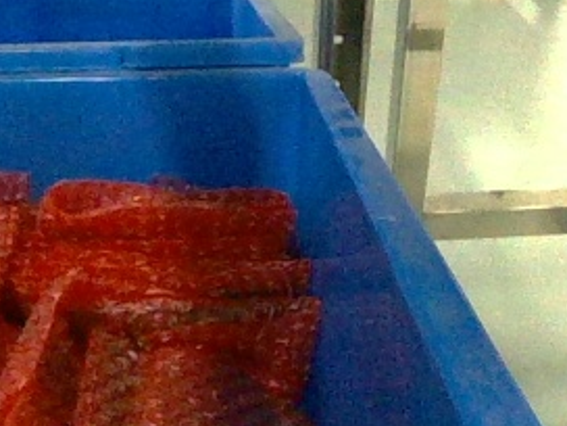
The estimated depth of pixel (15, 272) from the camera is 0.407 metres.
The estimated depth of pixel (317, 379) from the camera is 0.422 metres.
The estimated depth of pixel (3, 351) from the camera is 0.366 metres.
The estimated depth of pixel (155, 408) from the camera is 0.350 metres.
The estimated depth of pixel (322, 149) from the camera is 0.412 metres.
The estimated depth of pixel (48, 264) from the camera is 0.415 metres.
